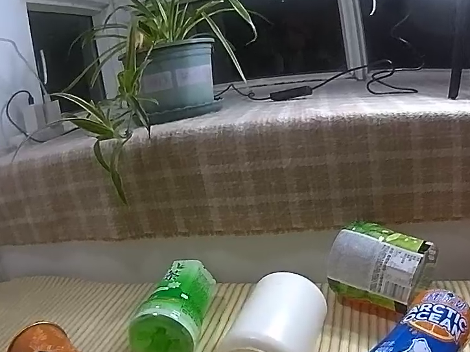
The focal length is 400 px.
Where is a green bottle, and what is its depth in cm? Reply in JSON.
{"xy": [172, 322], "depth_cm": 35.1}
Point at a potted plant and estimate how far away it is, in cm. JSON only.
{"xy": [170, 74], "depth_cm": 55.7}
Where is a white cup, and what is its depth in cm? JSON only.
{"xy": [274, 336], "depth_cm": 29.8}
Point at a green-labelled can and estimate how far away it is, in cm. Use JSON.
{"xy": [382, 264], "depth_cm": 36.6}
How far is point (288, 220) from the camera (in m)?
0.475
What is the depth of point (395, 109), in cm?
41.9
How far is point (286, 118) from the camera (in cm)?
43.6
